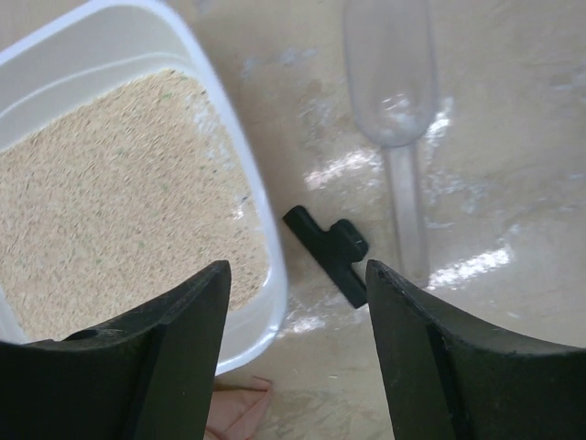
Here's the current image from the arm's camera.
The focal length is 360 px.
3D dist the spot at (215, 110) to the spot at (332, 199) (centimeters)	13.0
sensor-to-spot at (377, 67) distance (centimeters)	28.7
the spot at (332, 199) distance to camera (centimeters)	30.6
the spot at (272, 173) camera distance (centimeters)	31.4
camera depth of the spot at (406, 102) (centimeters)	28.6
depth separation the spot at (526, 287) to the spot at (77, 274) (centimeters)	8.2
the spot at (215, 110) camera depth (centimeters)	31.8
